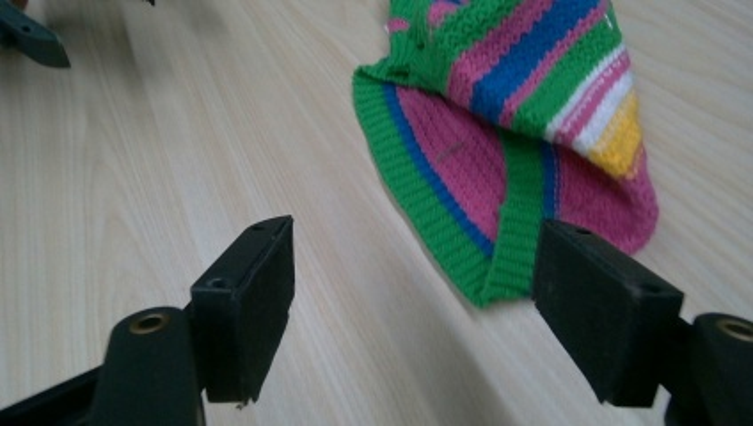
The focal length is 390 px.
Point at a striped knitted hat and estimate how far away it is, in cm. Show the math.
Location: (494, 100)
Opposite edges: (376, 164), (636, 115)
Span in the image = sqrt((636 - 376)^2 + (164 - 115)^2) = 265 px
Actual span ≈ 11.0 cm
Depth = focal length * actual span / span in the image = 390 * 11.0 / 265 = 16.2 cm
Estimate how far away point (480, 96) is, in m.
0.155
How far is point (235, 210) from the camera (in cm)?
19.3
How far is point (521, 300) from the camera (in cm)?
15.2
